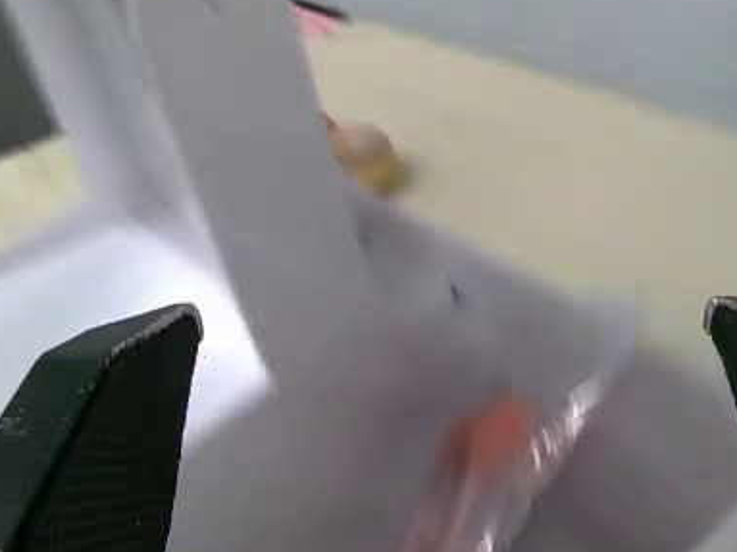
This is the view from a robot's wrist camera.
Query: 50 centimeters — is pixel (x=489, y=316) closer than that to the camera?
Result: Yes.
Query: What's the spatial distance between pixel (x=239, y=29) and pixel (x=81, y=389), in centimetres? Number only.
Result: 11.2
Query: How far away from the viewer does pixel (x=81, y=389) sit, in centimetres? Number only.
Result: 7.0
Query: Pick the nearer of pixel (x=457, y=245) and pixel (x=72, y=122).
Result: pixel (x=457, y=245)
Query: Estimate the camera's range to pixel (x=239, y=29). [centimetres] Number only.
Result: 16.1
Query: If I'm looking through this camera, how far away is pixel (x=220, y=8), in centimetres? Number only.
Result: 15.7
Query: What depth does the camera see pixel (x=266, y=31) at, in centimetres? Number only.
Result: 16.5
